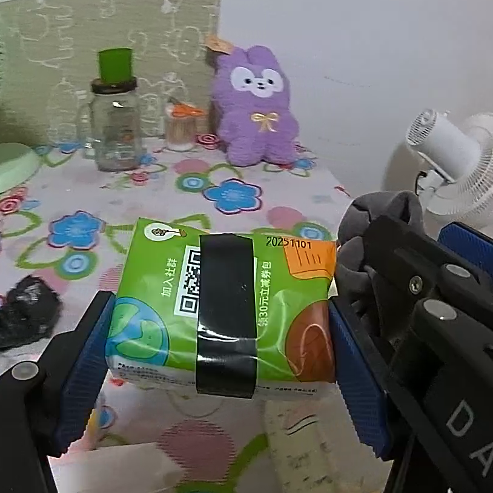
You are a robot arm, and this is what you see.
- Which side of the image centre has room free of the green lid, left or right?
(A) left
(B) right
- (B) right
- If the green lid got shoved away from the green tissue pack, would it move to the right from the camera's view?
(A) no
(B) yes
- (A) no
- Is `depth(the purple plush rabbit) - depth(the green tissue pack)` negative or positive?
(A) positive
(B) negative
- (A) positive
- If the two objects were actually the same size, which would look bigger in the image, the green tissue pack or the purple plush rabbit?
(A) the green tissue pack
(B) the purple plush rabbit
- (A) the green tissue pack
